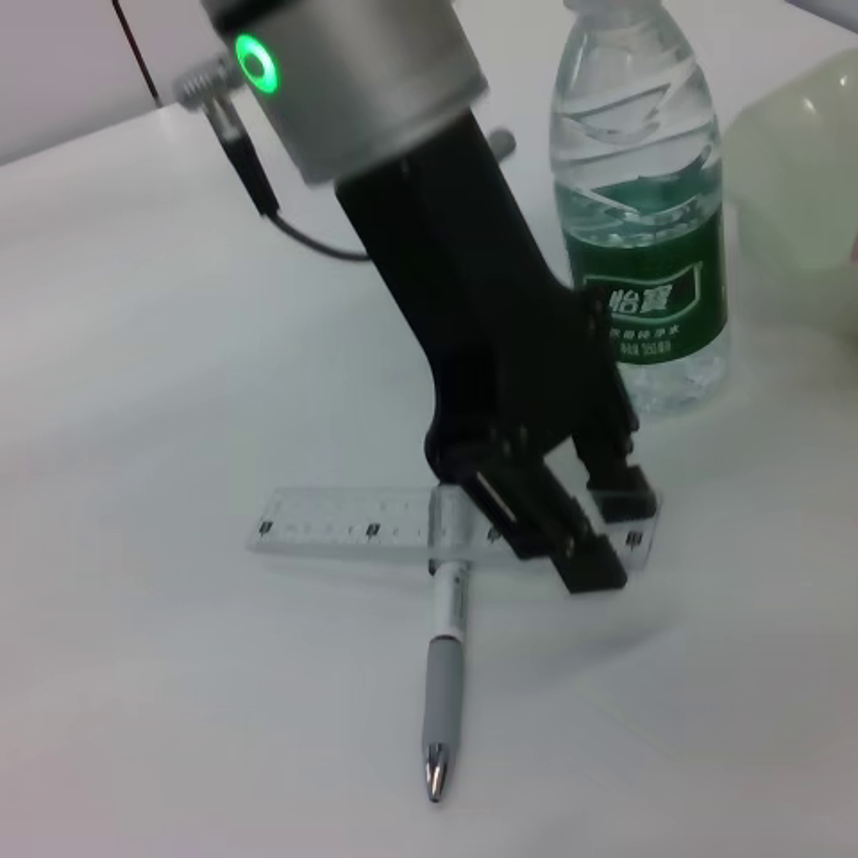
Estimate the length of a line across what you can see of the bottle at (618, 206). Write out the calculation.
Physical size: about 5.6 cm
Edges: (558, 209), (721, 202)
Size in pixels = sqrt((721 - 558)^2 + (209 - 202)^2) = 163 px
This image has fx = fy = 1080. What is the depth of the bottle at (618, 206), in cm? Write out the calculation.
Depth = focal length * physical size / size in pixels = 1080 * 5.6 / 163 = 37.1 cm
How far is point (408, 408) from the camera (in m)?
0.471
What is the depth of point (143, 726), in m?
0.370
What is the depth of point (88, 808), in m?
0.350
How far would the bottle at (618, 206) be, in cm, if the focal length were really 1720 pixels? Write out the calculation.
Depth = focal length * physical size / size in pixels = 1720 * 5.6 / 163 = 59.1 cm
